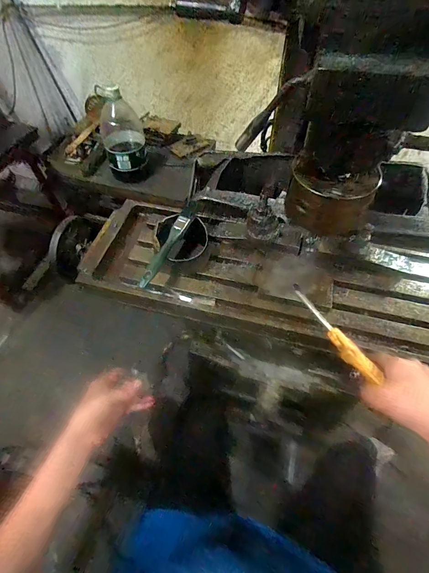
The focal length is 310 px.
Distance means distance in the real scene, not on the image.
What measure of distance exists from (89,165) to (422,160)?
1.576 m

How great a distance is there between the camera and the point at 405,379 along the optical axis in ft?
1.244

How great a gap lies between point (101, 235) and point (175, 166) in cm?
101.0

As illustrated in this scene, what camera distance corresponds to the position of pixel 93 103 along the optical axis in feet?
5.018

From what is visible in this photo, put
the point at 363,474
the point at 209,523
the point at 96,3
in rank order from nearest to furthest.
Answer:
1. the point at 209,523
2. the point at 363,474
3. the point at 96,3

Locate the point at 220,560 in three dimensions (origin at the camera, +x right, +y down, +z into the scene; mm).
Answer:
(10, 434, 486)

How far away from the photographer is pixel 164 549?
1.648 ft

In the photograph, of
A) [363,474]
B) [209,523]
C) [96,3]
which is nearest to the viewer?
[209,523]

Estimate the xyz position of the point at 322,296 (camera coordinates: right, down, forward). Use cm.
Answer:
(19.1, 1.7, 54.0)

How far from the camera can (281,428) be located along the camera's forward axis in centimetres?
64.5

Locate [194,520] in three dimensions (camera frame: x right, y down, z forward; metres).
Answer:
(-0.035, 0.403, 0.529)

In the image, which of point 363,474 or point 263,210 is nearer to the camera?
point 263,210

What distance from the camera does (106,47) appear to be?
5.090ft

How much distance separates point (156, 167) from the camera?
4.871 ft

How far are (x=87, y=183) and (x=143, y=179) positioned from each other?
0.928ft

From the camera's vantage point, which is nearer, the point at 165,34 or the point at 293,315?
the point at 293,315

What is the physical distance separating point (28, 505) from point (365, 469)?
60.6 centimetres

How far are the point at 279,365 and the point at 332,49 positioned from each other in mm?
523

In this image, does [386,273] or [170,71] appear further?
[170,71]

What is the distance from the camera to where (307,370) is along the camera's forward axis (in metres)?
0.649

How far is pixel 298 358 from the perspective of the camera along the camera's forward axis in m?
0.642

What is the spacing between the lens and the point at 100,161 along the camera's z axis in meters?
1.483

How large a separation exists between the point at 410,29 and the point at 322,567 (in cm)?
68.1
